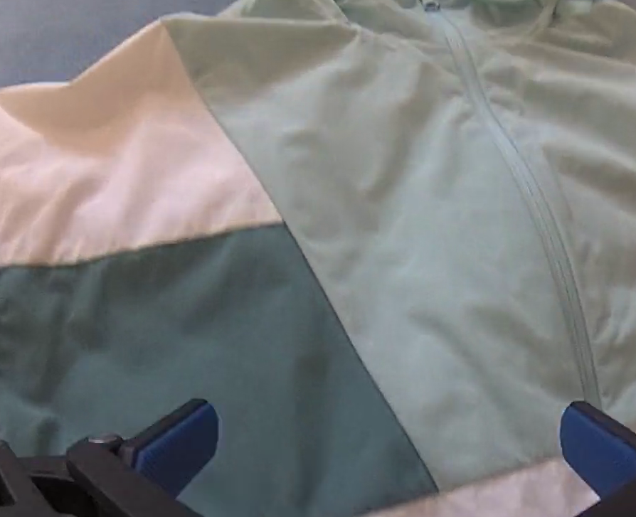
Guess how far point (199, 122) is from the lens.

Around 263 mm.

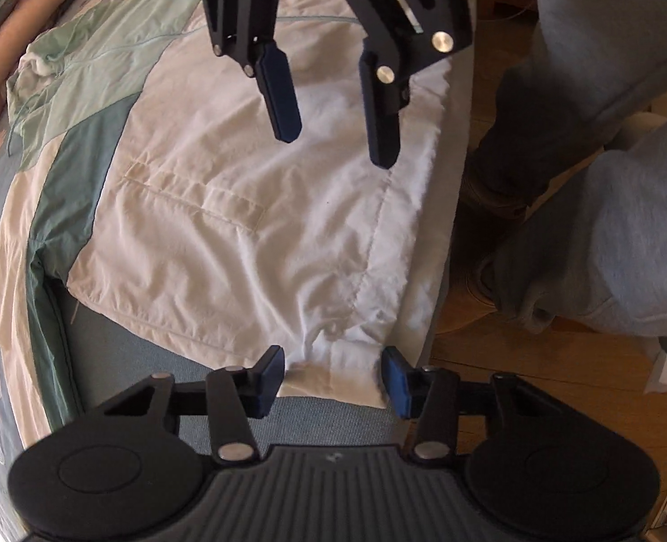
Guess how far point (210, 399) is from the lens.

Around 83 mm.

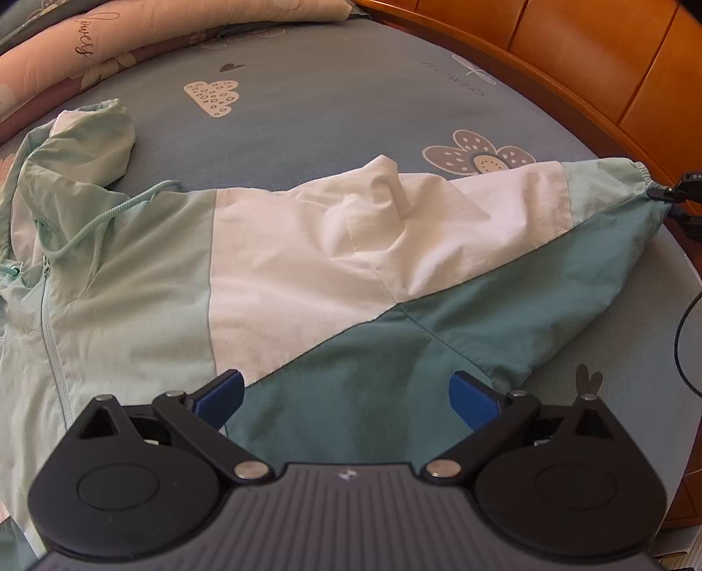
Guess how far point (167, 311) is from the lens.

Around 185 mm.

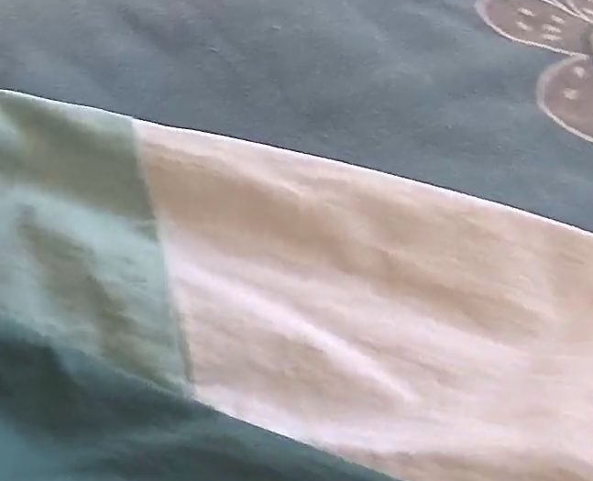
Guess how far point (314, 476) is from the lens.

Around 146 mm.

